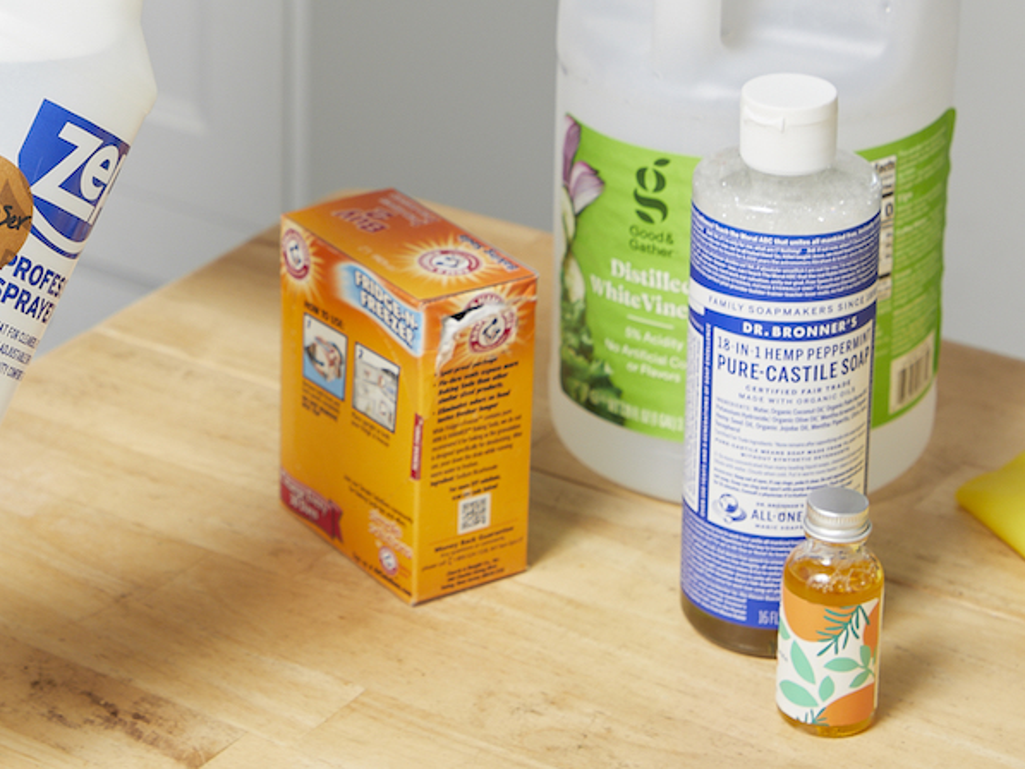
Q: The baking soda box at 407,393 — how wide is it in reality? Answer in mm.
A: 86 millimetres
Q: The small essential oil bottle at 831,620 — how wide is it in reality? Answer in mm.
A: 31 millimetres
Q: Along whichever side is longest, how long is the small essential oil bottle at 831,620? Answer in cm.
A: 7.7 centimetres
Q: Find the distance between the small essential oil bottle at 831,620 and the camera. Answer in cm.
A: 95.8 centimetres
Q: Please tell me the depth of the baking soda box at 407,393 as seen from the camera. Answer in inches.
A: 40.3 inches
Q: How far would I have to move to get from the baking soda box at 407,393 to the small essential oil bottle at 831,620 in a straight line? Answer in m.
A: 0.157 metres
